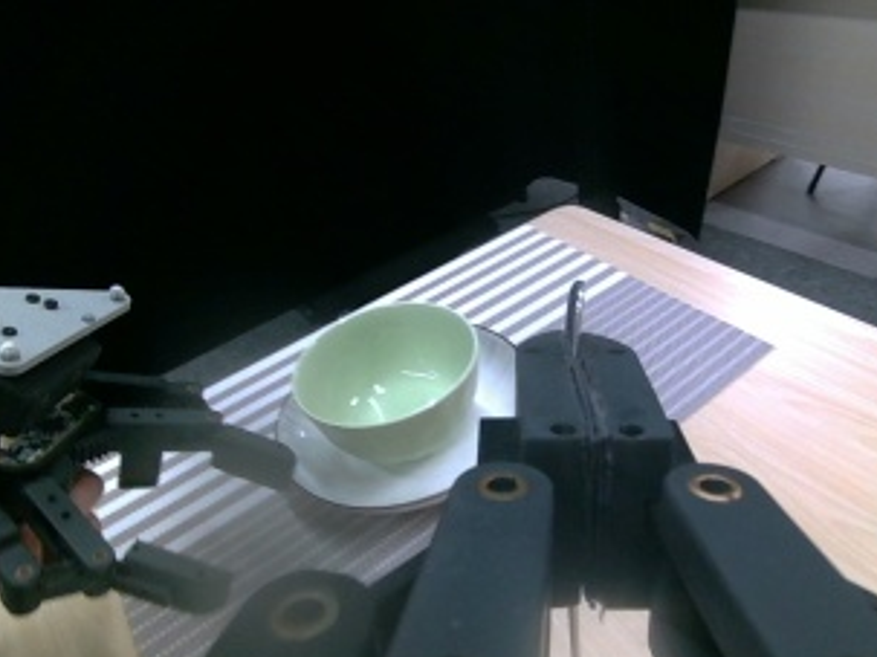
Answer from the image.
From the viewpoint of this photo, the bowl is 46.4 cm away.
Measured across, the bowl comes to 12.1 cm.
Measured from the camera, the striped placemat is 40.4 cm away.
